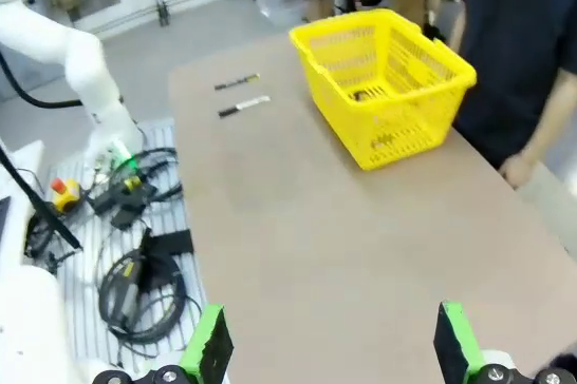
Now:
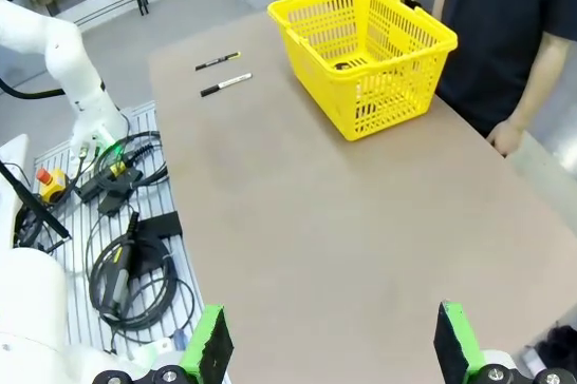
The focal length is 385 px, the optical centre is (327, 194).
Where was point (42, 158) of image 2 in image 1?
[57, 167]
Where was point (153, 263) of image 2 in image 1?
[163, 279]
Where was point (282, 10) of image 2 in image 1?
[304, 36]
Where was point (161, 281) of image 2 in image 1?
[170, 297]
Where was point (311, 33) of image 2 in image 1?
[331, 60]
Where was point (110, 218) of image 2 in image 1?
[122, 232]
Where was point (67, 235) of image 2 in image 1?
[78, 246]
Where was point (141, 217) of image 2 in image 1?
[153, 233]
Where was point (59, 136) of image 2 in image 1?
[75, 146]
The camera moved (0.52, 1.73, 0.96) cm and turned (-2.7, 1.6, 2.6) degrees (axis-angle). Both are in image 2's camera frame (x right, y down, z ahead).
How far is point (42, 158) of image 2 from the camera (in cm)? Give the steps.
Match in image 1: (57, 167)
Lens distortion: too large to triangulate
Depth by eye ≈ 105.3 cm
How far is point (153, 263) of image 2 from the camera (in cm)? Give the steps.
Match in image 1: (163, 279)
Lens distortion: too large to triangulate
Depth by eye ≈ 76.0 cm
